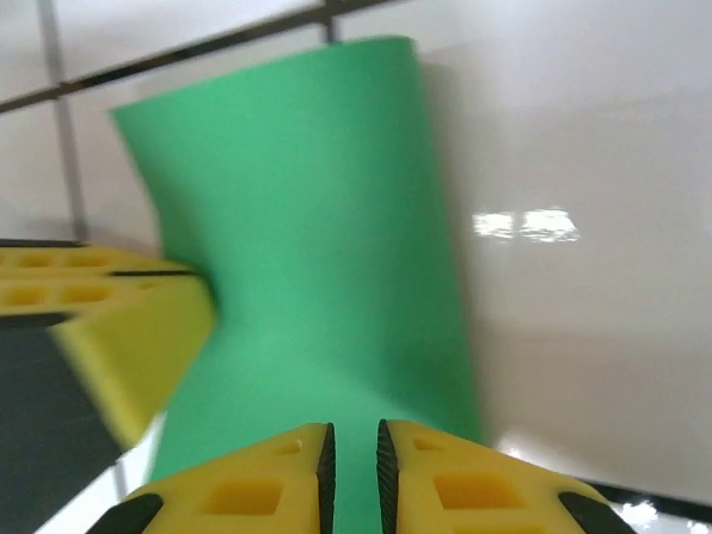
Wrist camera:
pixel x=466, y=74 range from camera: 91 millimeters
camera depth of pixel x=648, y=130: 79 millimeters
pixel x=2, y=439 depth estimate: 91 millimeters
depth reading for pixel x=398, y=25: 95 millimeters
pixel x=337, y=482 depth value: 109 millimeters
